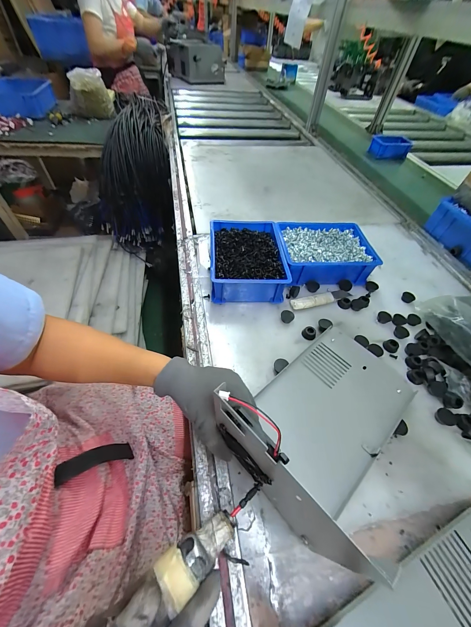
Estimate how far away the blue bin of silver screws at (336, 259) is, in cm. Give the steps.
Opposite edges: (286, 258), (380, 258)
True size across the line of sight ≈ 20.9 cm
Size in the image = 380 − 286 = 94 px
Focal length ≈ 250 px
Depth = focal length × true size ÷ size in the image = 250 × 20.9 ÷ 94 = 55.6 cm
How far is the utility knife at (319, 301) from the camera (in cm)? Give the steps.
Opposite edges: (290, 306), (348, 293)
True size across the line of sight ≈ 12.0 cm
Size in the image = √((348 − 290)² + (306 − 293)²) = 59 px
Depth = focal length × true size ÷ size in the image = 250 × 12.0 ÷ 59 = 50.8 cm
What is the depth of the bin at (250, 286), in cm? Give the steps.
Opposite edges: (250, 221), (250, 302)
True size across the line of sight ≈ 17.1 cm
Size in the image = 302 − 221 = 81 px
Depth = focal length × true size ÷ size in the image = 250 × 17.1 ÷ 81 = 52.8 cm
